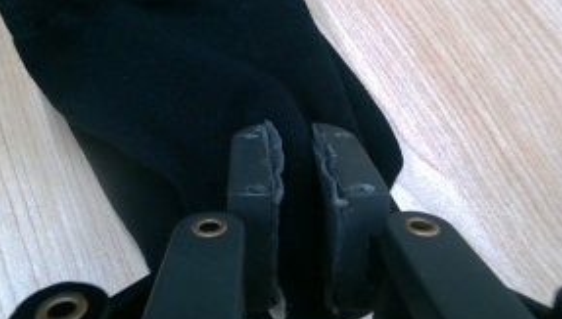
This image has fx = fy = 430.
Q1. hey which is further back, pixel 545,16 or pixel 474,239
[a] pixel 474,239 [b] pixel 545,16
A1. b

Q2. hey which is further back, pixel 98,116 or pixel 259,194
[a] pixel 98,116 [b] pixel 259,194
A2. a

Q3. hey which is further back, pixel 376,159 or pixel 382,184
[a] pixel 376,159 [b] pixel 382,184
A3. a

Q4. Compute the depth of pixel 234,118 in camera coordinates.
[a] 33 millimetres [b] 180 millimetres [c] 103 millimetres [d] 59 millimetres
A4. c

Q5. Can you measure pixel 382,184 to pixel 474,239?
[a] 53 millimetres [b] 33 millimetres [c] 135 millimetres [d] 84 millimetres
A5. a

